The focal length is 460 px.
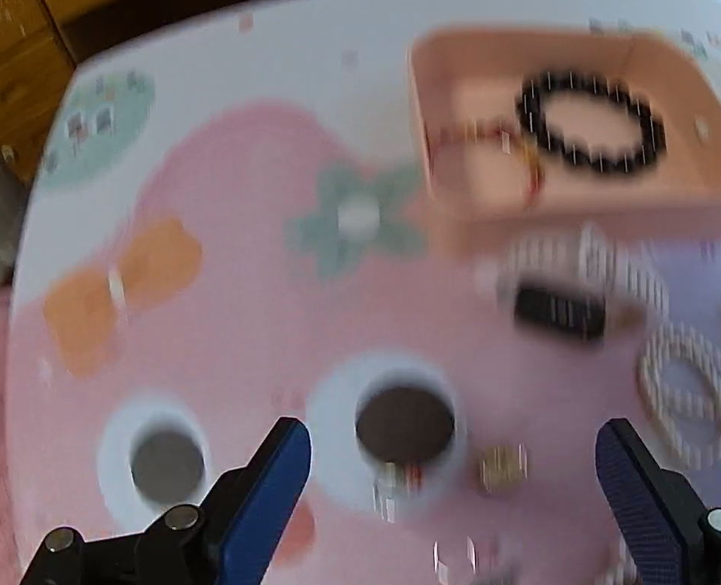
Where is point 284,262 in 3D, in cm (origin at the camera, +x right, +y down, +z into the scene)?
(-3.8, -1.5, 22.5)

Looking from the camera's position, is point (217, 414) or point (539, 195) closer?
point (217, 414)

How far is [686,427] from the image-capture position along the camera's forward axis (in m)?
0.167

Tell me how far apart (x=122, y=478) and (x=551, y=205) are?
0.229m

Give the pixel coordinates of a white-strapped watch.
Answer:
(571, 286)

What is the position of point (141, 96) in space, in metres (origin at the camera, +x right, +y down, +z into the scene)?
(-0.171, -0.145, 0.300)

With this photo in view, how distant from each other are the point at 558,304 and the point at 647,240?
0.064 m

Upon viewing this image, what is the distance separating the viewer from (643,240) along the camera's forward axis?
199 millimetres

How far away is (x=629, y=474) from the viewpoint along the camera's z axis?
8.2 cm

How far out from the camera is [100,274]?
0.781ft

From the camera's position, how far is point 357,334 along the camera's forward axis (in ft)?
0.675

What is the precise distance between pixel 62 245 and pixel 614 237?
0.317m

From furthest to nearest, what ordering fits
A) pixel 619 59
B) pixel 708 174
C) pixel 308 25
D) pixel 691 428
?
pixel 308 25 > pixel 619 59 > pixel 708 174 > pixel 691 428

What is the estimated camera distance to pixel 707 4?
31.3cm

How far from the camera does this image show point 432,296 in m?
0.209

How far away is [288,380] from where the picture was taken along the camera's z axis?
20.1 centimetres

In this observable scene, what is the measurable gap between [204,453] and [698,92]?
32.7 cm
